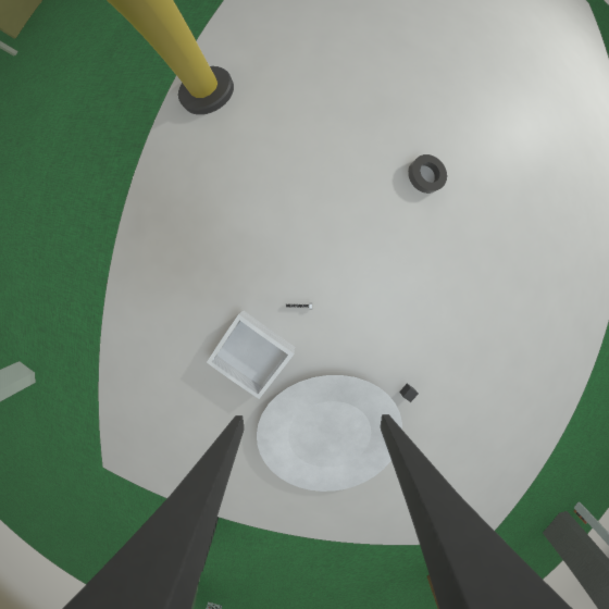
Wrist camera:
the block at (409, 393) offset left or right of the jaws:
right: 16 centimetres
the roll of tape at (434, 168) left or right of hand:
right
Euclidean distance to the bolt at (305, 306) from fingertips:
28 centimetres
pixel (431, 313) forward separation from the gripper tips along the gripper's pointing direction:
29 centimetres
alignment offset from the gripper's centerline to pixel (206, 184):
left: 15 centimetres, up: 18 centimetres
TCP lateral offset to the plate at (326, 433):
right: 3 centimetres
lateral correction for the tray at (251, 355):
left: 9 centimetres
